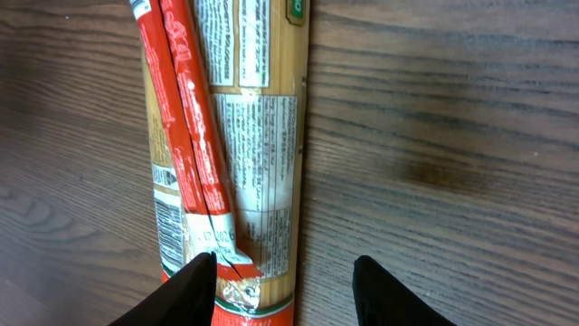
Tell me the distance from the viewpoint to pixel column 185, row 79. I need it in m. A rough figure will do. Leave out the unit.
0.11
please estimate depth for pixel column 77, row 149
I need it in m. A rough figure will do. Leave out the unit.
0.22
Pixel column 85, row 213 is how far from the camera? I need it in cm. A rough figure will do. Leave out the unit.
24
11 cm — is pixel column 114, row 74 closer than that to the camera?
no
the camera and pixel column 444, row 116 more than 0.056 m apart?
yes
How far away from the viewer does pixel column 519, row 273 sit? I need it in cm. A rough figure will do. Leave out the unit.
11
